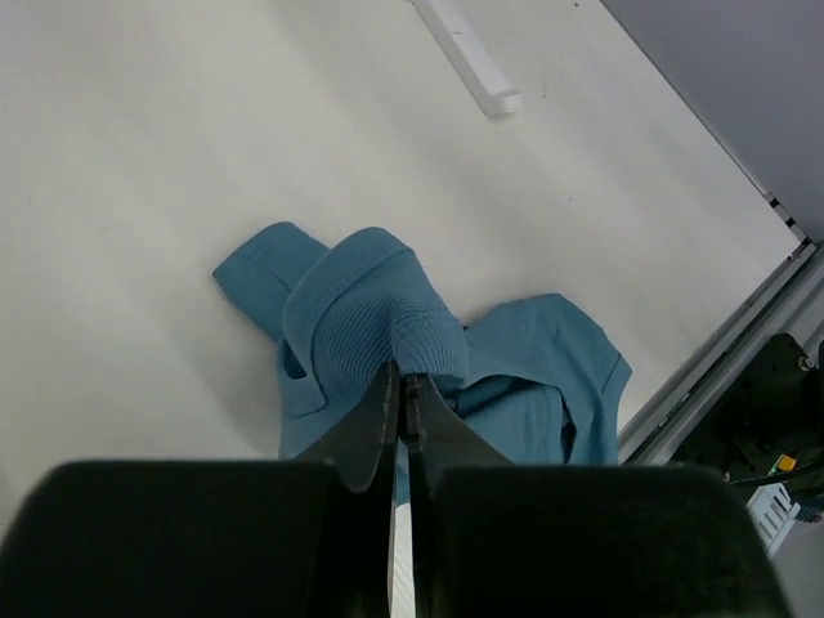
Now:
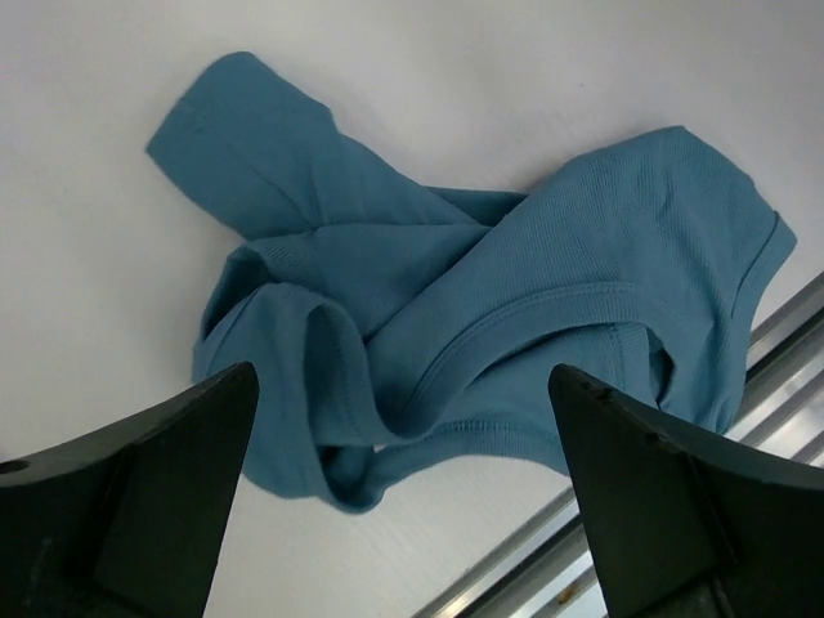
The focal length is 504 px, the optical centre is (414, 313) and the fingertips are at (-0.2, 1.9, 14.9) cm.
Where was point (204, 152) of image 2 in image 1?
[255, 278]
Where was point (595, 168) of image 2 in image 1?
[514, 309]
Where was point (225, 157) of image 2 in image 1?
[270, 282]
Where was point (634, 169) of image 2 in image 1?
[536, 313]
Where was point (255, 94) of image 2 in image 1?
[295, 246]
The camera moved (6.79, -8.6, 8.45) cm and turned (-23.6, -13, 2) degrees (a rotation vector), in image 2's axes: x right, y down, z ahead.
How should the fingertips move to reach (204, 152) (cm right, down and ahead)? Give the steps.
Match in image 1: (255, 278)
Lens distortion: small
Without the rotation = (255, 278) rotated by (23.6, 13, -2) degrees = (359, 61)
Disparity in x = 359 − 204 = 155 px
Pixels from centre = 359 − 414 = -55 px
Depth = (focal length × move right − pixels from centre × move ahead) ÷ disparity = (504 × 6.79 − (-55) × 8.45) ÷ 155 = (3422.16 − (-464.75)) ÷ 155 = 3886.91 ÷ 155 = 25.1 cm
Right of the camera = (x − centre x) × depth ÷ focal length = (204 − 414) × 25.1 ÷ 504 = -10.5 cm
Down from the camera = (y − centre y) × depth ÷ focal length = (152 − 313) × 25.1 ÷ 504 = -8.0 cm
Offset = (right, down, depth) − fingertips = (-10.5, -8.0, 25.1) − (-0.2, 1.9, 14.9) = (-10.3, -9.9, 10.2) cm
Between the fingers? no
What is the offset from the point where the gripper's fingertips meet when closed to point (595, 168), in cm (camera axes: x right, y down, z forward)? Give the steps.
Match in image 1: (514, 309)
Lens distortion: small
Without the rotation = (514, 309) rotated by (23.6, 13, -2) degrees = (655, 71)
Disparity in y = 71 − 168 = -97 px
Pixels from centre = 71 − 313 = -242 px
Depth = (focal length × move down − pixels from centre × move ahead) ÷ disparity = (504 × (-8.6) − (-242) × 8.45) ÷ (-97) = (-4334.4 − (-2044.9)) ÷ (-97) = -2289.5 ÷ (-97) = 23.6 cm
Right of the camera ≈ 8.6 cm
Down from the camera ≈ -6.9 cm
Offset = (right, down, depth) − fingertips = (8.6, -6.9, 23.6) − (-0.2, 1.9, 14.9) = (8.8, -8.8, 8.7) cm
Between the fingers? no
